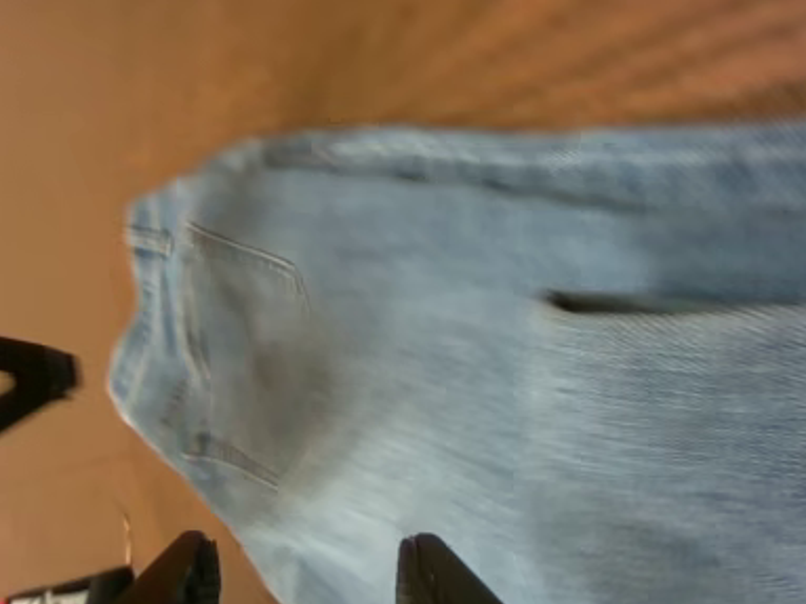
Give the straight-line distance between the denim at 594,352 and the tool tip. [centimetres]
10.5 cm.

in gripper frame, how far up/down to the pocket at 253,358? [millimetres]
Down by 113 mm.

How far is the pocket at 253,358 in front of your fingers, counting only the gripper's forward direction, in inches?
10.8 in.

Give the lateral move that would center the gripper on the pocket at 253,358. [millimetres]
Left by 31 mm.

